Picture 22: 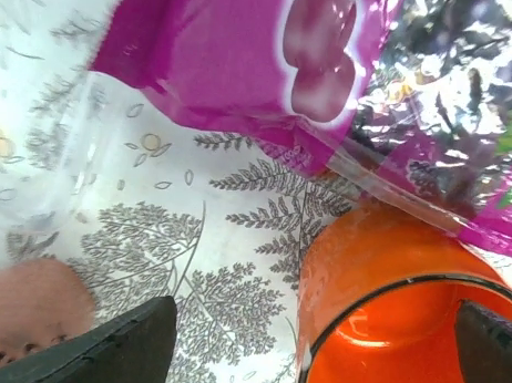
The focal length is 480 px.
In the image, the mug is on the right.
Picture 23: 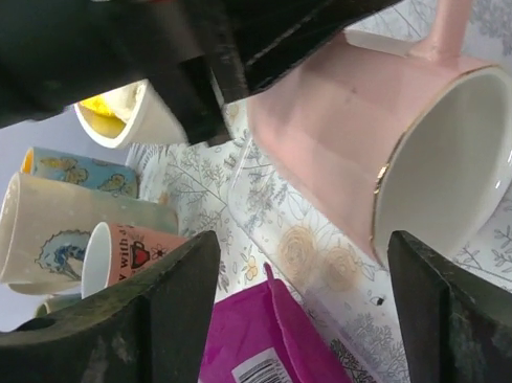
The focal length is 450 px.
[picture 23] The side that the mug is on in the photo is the right.
